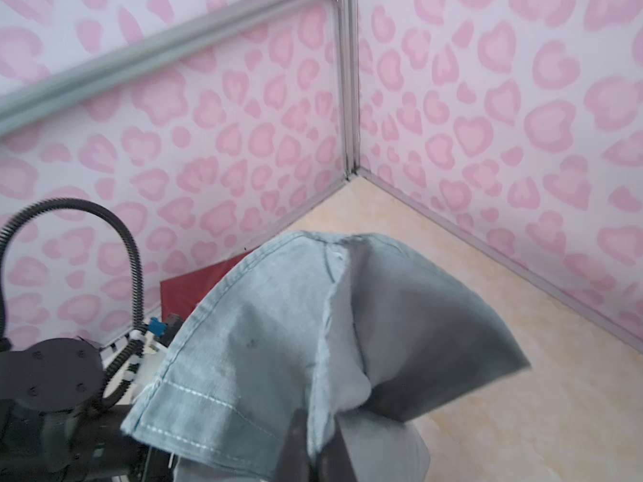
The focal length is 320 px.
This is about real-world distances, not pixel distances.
The vector from pixel column 452, row 153 to pixel column 539, row 240 has a length of 212 mm.
Pixel column 452, row 153 lies at roughly 630 mm from the camera.
When pixel column 294, row 459 and pixel column 616, row 449 are compared by camera distance, the farther is pixel column 616, row 449.
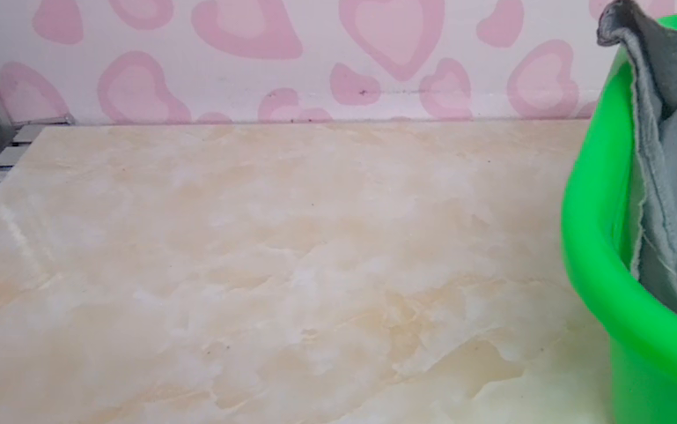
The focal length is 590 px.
The vector from pixel column 356, row 55 to pixel column 446, row 197 has a length of 146 mm.
Pixel column 79, row 219 lies at roughly 375 mm from the camera.
When pixel column 114, row 369 and pixel column 80, row 221 are compared by camera distance, the farther is pixel column 80, row 221.
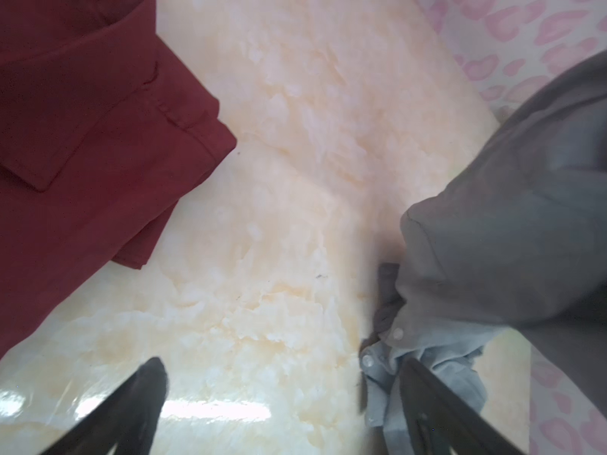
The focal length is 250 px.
The vector from pixel column 480, row 413 to pixel column 184, row 127 has a length of 616 mm.
Pixel column 194, row 65 lies at roughly 211 mm from the camera.
When pixel column 476, row 58 and pixel column 480, row 413 are compared by camera distance, the farther is pixel column 476, row 58.
